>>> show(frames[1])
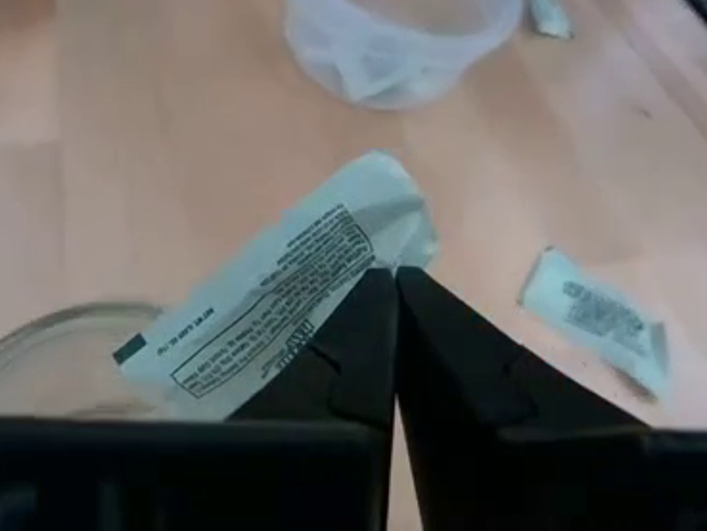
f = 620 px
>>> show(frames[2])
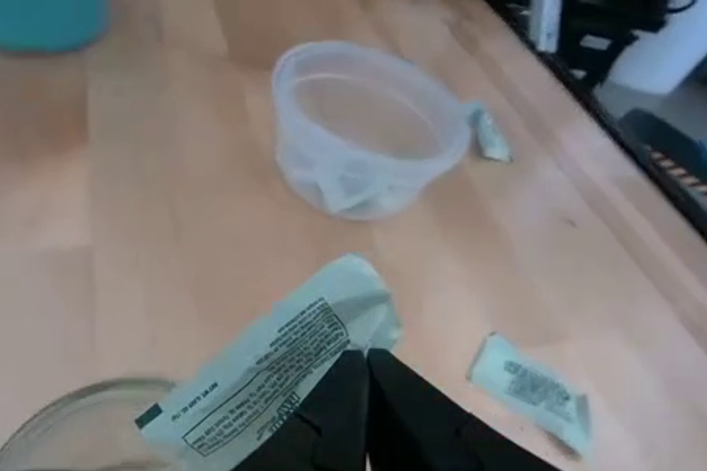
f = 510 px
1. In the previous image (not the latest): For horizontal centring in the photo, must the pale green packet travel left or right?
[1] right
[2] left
[2]
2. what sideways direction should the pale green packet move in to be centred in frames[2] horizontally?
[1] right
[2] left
[2]
